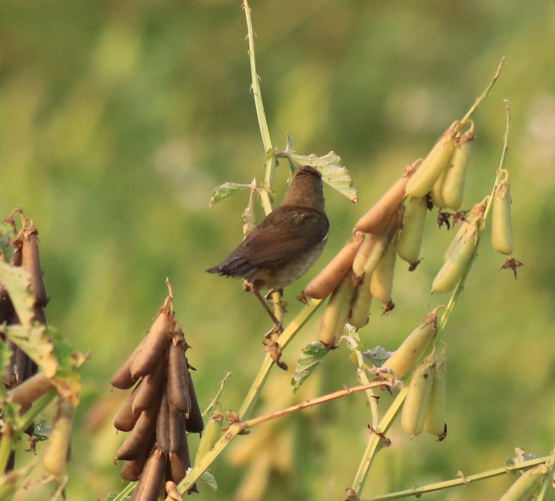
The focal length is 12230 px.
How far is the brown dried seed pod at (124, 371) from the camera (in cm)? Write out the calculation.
Edges: (146, 337), (110, 383)
Real span ~ 3.5 cm
Span in the image = sqrt((146 - 110)**2 + (383 - 337)**2) = 58 px
Depth = focal length * real span / span in the image = 12230 * 3.5 / 58 = 738.0 cm
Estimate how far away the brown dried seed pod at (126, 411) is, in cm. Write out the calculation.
Edges: (142, 379), (116, 429)
Real span ~ 3.4 cm
Span in the image = sqrt((142 - 116)**2 + (429 - 379)**2) = 56 px
Depth = focal length * real span / span in the image = 12230 * 3.4 / 56 = 742.5 cm
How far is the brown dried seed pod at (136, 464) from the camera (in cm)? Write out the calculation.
Edges: (147, 451), (134, 481)
Real span ~ 2.0 cm
Span in the image = sqrt((147 - 134)**2 + (481 - 451)**2) = 33 px
Depth = focal length * real span / span in the image = 12230 * 2.0 / 33 = 741.2 cm
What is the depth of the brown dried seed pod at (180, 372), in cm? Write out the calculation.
Edges: (174, 339), (181, 412)
Real span ~ 4.5 cm
Span in the image = sqrt((181 - 174)**2 + (412 - 339)**2) = 73 px
Depth = focal length * real span / span in the image = 12230 * 4.5 / 73 = 753.9 cm
